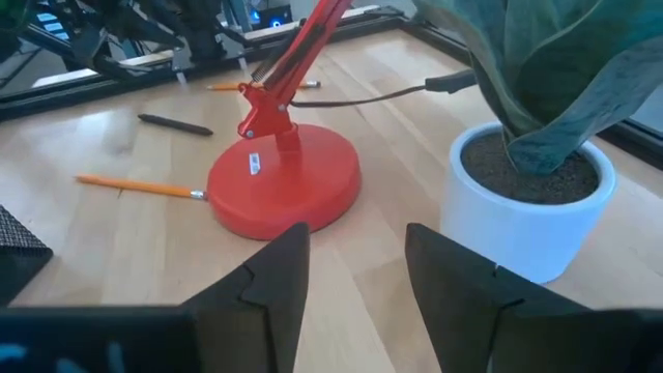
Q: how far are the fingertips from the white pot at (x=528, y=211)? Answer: about 4.9 inches
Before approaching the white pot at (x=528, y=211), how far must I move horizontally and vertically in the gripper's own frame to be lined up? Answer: right 3.8 inches, down 0.8 inches
